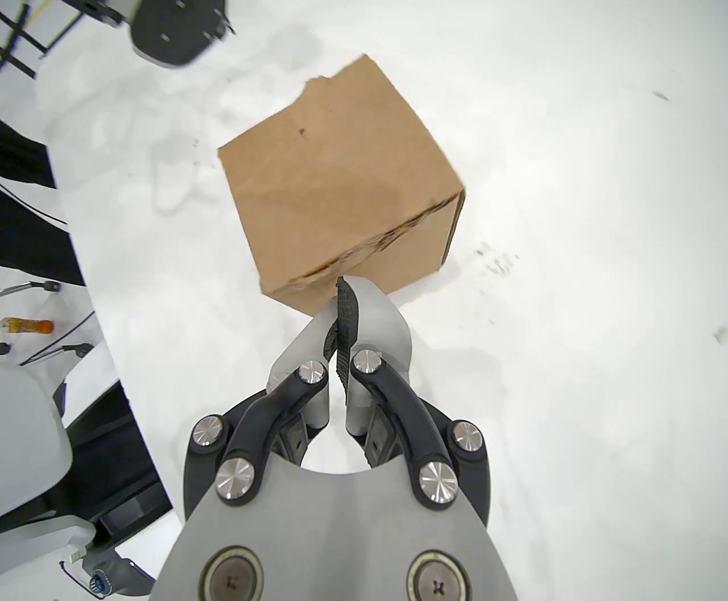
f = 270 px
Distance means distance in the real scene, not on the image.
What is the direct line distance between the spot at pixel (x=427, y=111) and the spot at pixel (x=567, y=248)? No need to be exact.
roughly 13 cm
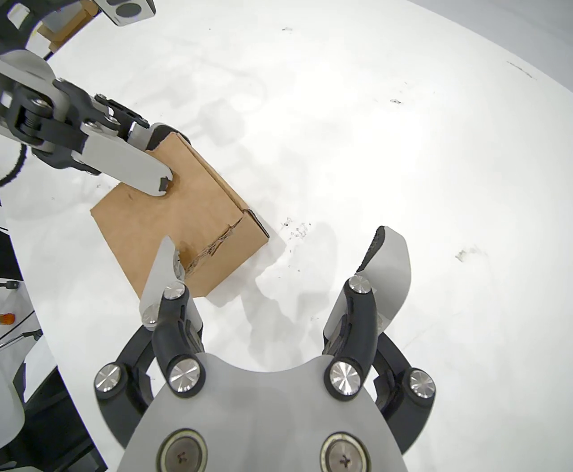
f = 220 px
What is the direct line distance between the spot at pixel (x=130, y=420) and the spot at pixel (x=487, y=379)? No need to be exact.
roughly 22 cm
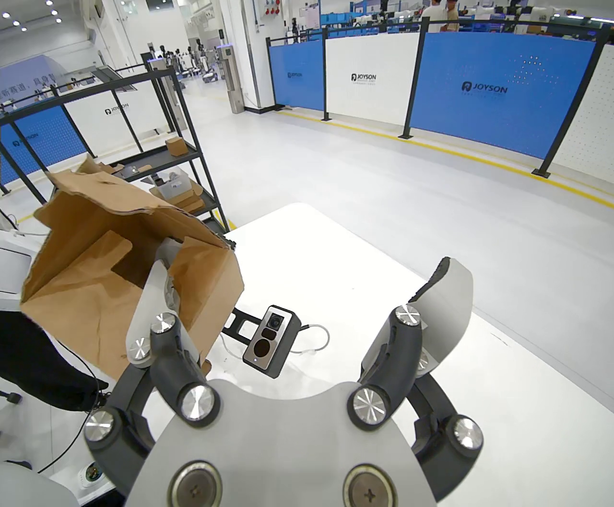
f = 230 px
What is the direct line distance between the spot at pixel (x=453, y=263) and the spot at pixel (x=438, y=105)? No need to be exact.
roughly 320 cm
